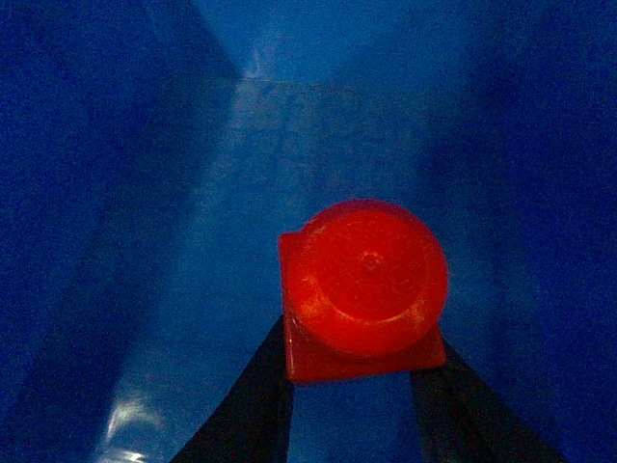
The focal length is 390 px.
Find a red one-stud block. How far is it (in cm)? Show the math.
Location: (364, 270)
Opposite edges: (359, 199), (370, 375)
Size in pixels = √((370 - 359)² + (375 - 199)²) = 176 px
True size ≈ 3.5 cm
Distance = focal length × true size / size in pixels = 390 × 3.5 / 176 = 7.8 cm
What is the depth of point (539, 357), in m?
0.23
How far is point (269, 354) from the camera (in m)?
0.08
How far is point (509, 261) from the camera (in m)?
0.27
